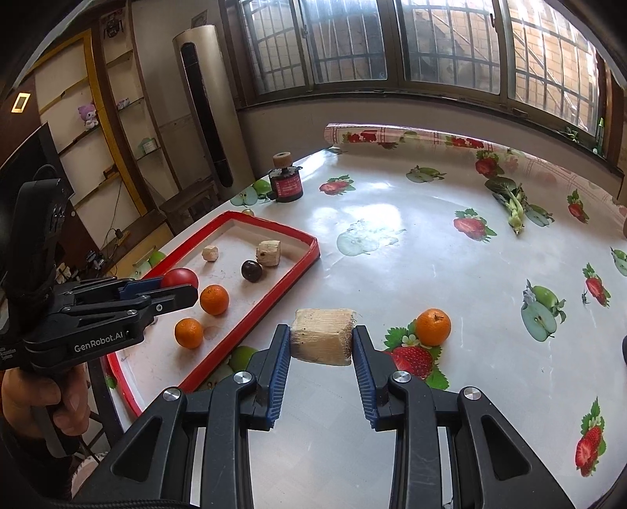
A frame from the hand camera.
Estimate depth: the surface at (130, 167). Give it in centimeters.
135.4 centimetres.
Depth estimate for the surface at (410, 334), please. Give it in centimeters.
22.1 centimetres.
What's the camera depth reading for the surface at (432, 171)? Give it in centimeters.
47.0 centimetres.
Which is farther out, the surface at (311, 230) or the surface at (429, 398)?
The surface at (311, 230).
